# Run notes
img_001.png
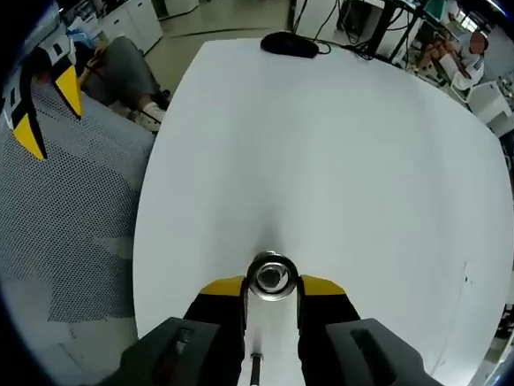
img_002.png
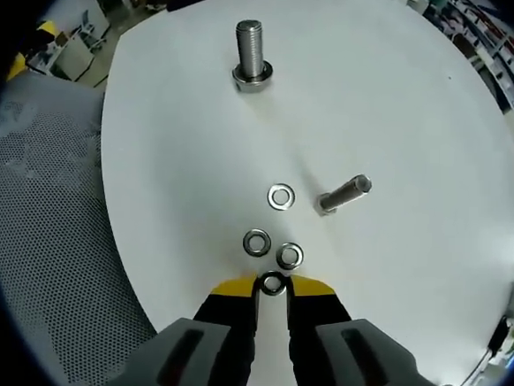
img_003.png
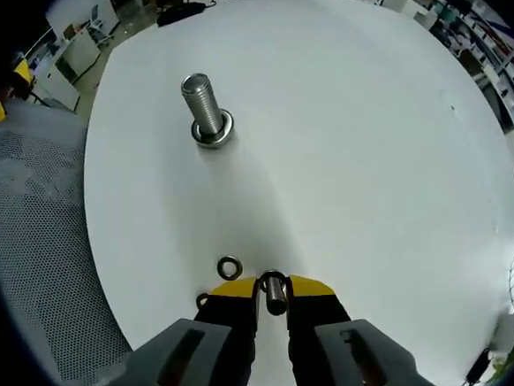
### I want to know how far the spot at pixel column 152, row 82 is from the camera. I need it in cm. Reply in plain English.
The camera sees the spot at pixel column 152, row 82 at a depth of 19.2 centimeters.

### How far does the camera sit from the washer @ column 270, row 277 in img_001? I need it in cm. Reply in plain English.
The camera sees the washer @ column 270, row 277 in img_001 at a depth of 12.3 centimeters.

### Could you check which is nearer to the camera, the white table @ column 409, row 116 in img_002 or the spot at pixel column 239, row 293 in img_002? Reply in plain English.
Looking at the white table @ column 409, row 116 in img_002 and the spot at pixel column 239, row 293 in img_002, what sits nearer the lens is the spot at pixel column 239, row 293 in img_002.

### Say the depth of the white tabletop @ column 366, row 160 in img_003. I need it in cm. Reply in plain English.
By my estimate, the white tabletop @ column 366, row 160 in img_003 is 15.4 centimeters from the camera.

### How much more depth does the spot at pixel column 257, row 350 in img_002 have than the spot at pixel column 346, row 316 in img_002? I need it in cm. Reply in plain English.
The spot at pixel column 257, row 350 in img_002 is more remote from the camera than the spot at pixel column 346, row 316 in img_002 by 5.0 centimeters.

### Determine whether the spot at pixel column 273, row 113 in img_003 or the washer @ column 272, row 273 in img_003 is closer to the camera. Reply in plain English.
Between the spot at pixel column 273, row 113 in img_003 and the washer @ column 272, row 273 in img_003, the one that comes first in depth is the washer @ column 272, row 273 in img_003.

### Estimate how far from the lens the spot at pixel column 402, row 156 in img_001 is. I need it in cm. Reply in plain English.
The estimated depth of the spot at pixel column 402, row 156 in img_001 from the camera is 22.8 centimeters.

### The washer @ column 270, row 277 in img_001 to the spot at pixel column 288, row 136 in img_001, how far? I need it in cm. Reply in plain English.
Taking depth into account, the washer @ column 270, row 277 in img_001 and the spot at pixel column 288, row 136 in img_001 are 18.5 centimeters apart.

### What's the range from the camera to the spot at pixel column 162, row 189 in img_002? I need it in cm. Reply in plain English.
From where the picture was taken, the spot at pixel column 162, row 189 in img_002 is about 14.4 centimeters away.

